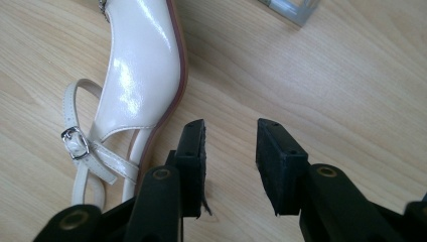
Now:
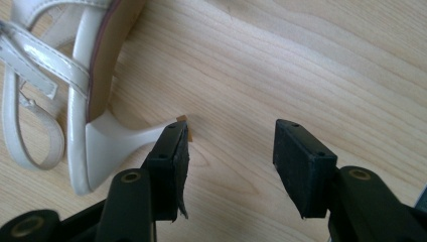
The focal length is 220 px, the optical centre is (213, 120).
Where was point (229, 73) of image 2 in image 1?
[237, 149]
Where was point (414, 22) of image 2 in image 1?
[384, 116]
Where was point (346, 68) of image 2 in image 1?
[330, 149]
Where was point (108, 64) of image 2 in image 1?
[149, 154]
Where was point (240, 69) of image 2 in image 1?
[246, 146]
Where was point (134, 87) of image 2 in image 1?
[162, 156]
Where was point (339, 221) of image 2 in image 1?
on the gripper
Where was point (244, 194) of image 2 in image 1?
out of view
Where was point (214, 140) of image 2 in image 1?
[222, 201]
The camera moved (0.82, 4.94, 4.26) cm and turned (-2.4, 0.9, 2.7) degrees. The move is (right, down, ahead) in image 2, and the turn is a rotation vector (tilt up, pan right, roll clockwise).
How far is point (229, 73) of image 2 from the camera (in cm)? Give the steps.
Match in image 1: (237, 149)
Lens distortion: small
With the camera's turn undone = (237, 149) rotated by (2.4, -0.9, -2.7) degrees = (235, 139)
Parallax in y = 139 − 73 = 66 px
Pixels from centre = 139 − 120 = 19 px
Depth = (focal length × move down − pixels from centre × move ahead) / parallax = (220 × 4.94 − 19 × 4.26) / 66 = (1086.8 − 80.94) / 66 = 1005.86 / 66 = 15.2 cm
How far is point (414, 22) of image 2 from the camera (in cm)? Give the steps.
Match in image 1: (384, 116)
Lens distortion: small
With the camera's turn undone = (384, 116) rotated by (2.4, -0.9, -2.7) degrees = (378, 99)
Parallax in y = 99 − 22 = 77 px
Pixels from centre = 99 − 120 = -21 px
Depth = (focal length × move down − pixels from centre × move ahead) / parallax = (220 × 4.94 − (-21) × 4.26) / 77 = (1086.8 − (-89.46)) / 77 = 1176.26 / 77 = 15.3 cm
